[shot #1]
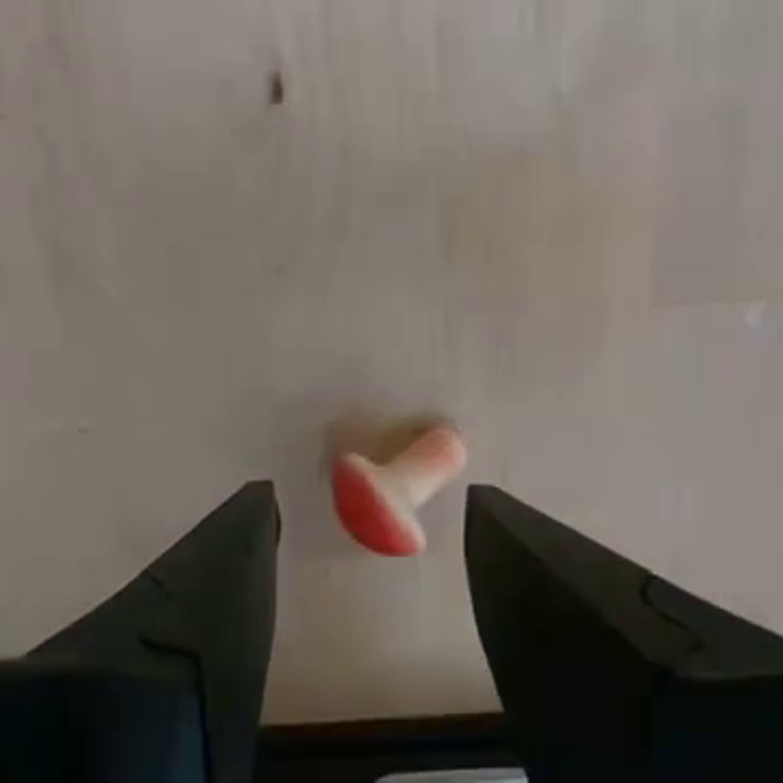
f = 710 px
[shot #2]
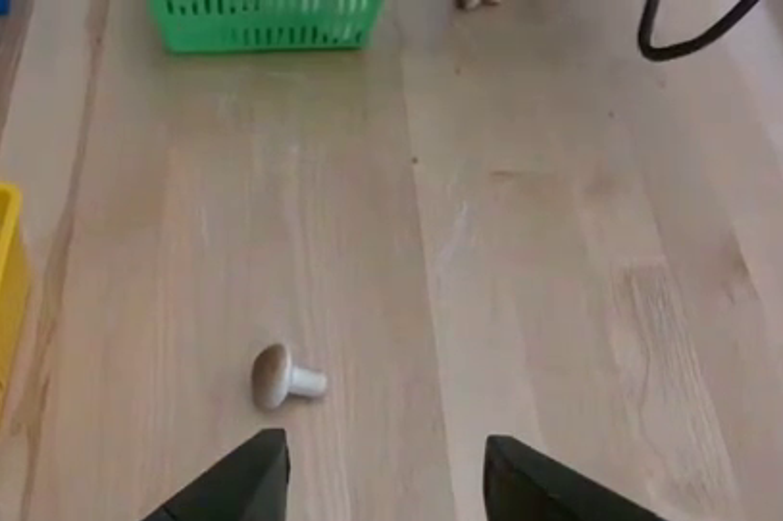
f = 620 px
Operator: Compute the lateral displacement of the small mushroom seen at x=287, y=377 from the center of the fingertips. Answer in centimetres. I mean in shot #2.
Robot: About 3.1 cm to the left.
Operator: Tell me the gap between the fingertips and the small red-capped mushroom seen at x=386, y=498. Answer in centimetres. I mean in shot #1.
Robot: Around 5.9 cm to the small red-capped mushroom seen at x=386, y=498.
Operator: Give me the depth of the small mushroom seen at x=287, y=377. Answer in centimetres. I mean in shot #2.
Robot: Looks like 27.9 cm.
